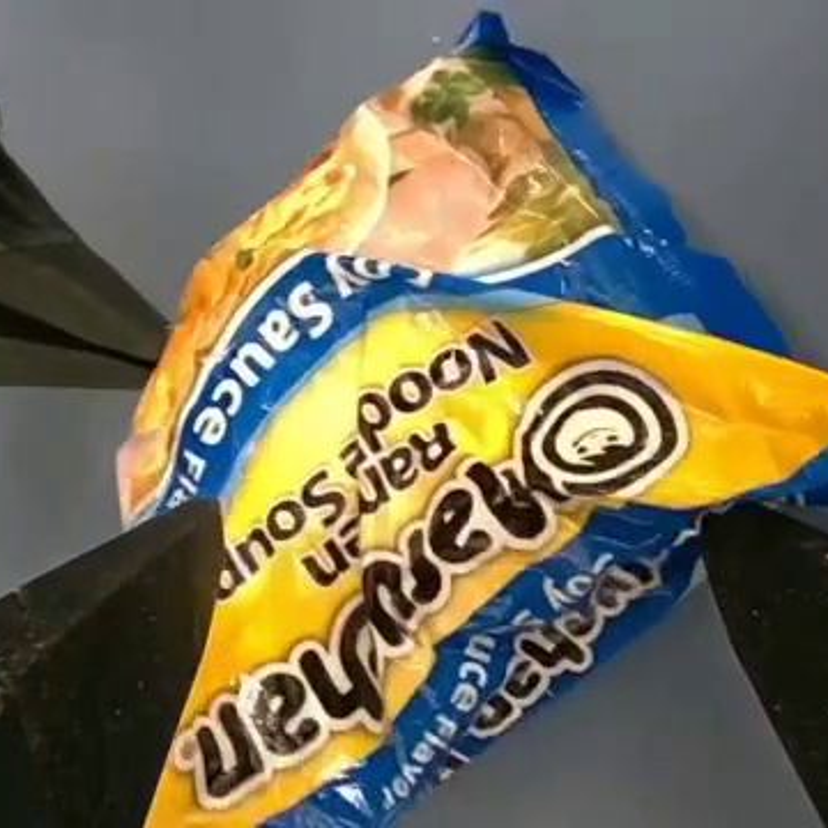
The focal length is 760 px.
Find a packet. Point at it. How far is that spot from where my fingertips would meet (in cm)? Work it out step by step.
Where the fingertips would meet: at (482, 542), depth ≈ 10.9 cm
Packet: at (477, 380), depth ≈ 11.0 cm
Ahead = object depth - fingertip depth = 11.0 - 10.9 = 0.1 cm
Right of the fingertips ≈ -0.1 cm
Down from the fingertips ≈ -2.3 cm
Straight-line distance = √(ahead² + right² + down²) = √(0.1² + (-0.1)² + (-2.3)²) = 2.3 cm
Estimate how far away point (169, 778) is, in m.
0.111
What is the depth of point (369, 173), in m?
0.128
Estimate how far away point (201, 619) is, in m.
0.099
